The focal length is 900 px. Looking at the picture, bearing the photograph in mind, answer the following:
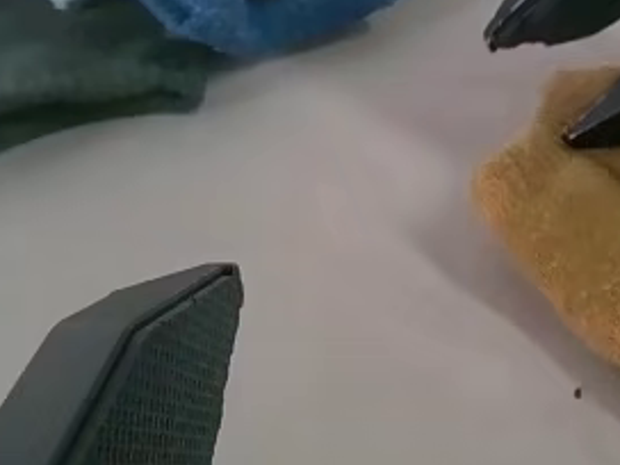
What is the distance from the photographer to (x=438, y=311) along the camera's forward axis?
0.683ft

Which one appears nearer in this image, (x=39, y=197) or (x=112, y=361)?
(x=112, y=361)

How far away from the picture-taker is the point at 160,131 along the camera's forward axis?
26.6 cm

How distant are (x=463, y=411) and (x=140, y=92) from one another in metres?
0.14

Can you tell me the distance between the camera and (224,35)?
27.3cm

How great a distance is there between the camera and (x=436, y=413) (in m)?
0.19

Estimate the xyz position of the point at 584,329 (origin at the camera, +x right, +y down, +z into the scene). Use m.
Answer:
(0.061, 0.022, 0.193)

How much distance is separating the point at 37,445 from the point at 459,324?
0.15 meters

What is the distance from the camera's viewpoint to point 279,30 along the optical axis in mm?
288

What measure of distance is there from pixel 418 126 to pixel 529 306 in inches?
3.08

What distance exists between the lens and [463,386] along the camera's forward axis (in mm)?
191

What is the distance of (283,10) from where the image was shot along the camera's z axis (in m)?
0.29

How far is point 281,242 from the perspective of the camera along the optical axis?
22.8cm

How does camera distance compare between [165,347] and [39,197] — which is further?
[39,197]

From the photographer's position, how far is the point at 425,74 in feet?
0.94

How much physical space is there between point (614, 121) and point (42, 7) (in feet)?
0.58

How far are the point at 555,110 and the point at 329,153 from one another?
6.5 centimetres

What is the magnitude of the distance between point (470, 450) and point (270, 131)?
0.12 metres

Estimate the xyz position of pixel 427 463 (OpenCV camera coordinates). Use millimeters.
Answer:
(23, 46, 178)

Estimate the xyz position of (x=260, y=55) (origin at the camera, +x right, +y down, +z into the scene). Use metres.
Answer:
(-0.015, -0.057, 0.297)
